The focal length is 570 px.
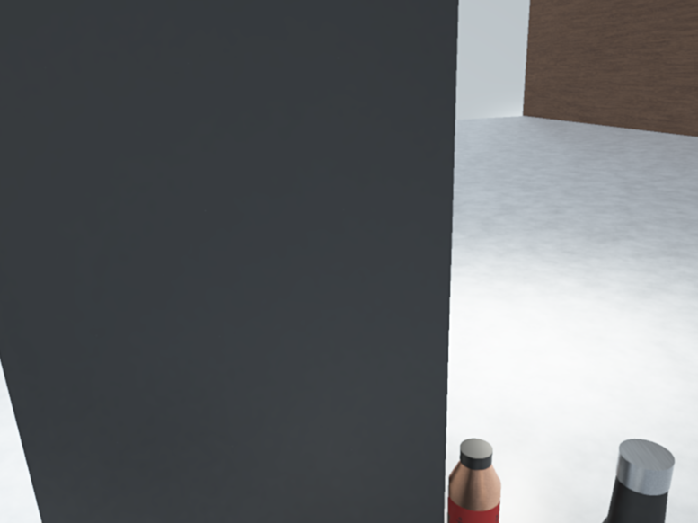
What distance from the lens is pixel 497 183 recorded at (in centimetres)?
229.1

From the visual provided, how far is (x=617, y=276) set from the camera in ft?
4.143

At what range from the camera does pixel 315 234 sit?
28.1 centimetres

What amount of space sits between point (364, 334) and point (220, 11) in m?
0.168

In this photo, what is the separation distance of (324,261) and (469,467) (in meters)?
0.316

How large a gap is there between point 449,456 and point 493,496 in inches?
7.37

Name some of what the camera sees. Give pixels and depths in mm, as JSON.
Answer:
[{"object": "bottle", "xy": [473, 490], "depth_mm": 509}]

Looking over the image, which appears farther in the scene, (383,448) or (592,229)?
(592,229)

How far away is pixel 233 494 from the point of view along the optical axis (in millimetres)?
337

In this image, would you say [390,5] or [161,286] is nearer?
[390,5]

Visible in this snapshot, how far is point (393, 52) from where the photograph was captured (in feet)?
0.823

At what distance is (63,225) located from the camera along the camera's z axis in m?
0.292

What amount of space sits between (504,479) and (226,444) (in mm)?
437

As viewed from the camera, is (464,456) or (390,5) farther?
(464,456)

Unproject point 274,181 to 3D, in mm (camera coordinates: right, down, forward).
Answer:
(-36, -38, 274)

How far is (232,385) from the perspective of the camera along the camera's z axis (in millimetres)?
313

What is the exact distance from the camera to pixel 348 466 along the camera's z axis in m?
0.323

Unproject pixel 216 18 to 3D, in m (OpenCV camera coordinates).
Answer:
(-0.059, -0.108, 0.253)
